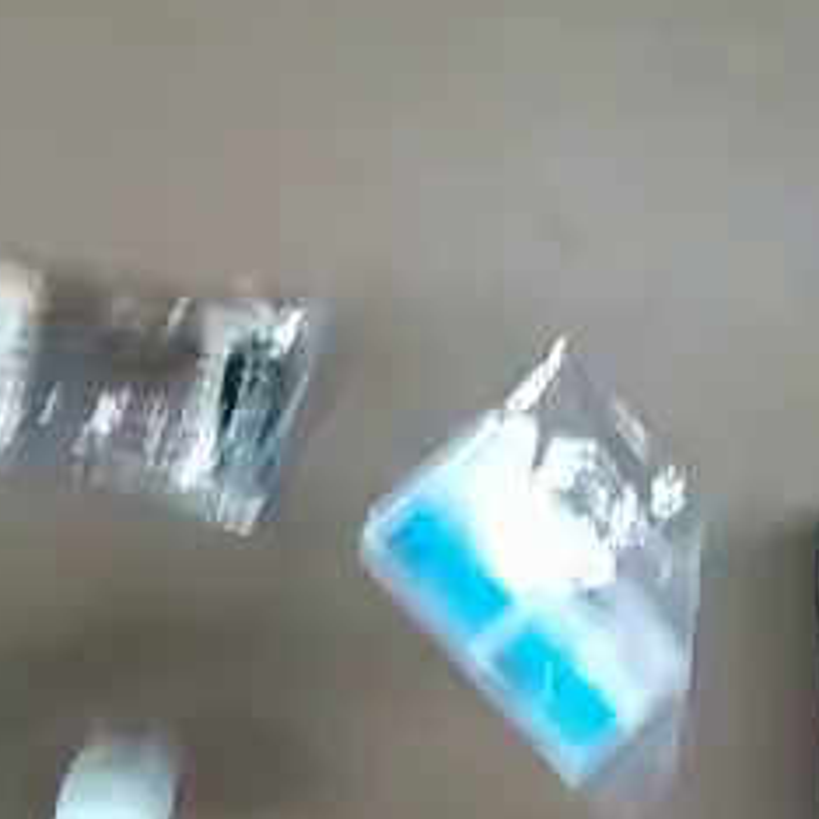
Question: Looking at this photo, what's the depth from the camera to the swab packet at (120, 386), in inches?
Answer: 17 inches

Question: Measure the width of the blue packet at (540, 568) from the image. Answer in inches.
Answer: 4 inches

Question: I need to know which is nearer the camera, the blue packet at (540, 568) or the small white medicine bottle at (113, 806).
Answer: the small white medicine bottle

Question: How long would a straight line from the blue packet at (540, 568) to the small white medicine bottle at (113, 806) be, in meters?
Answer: 0.15 meters

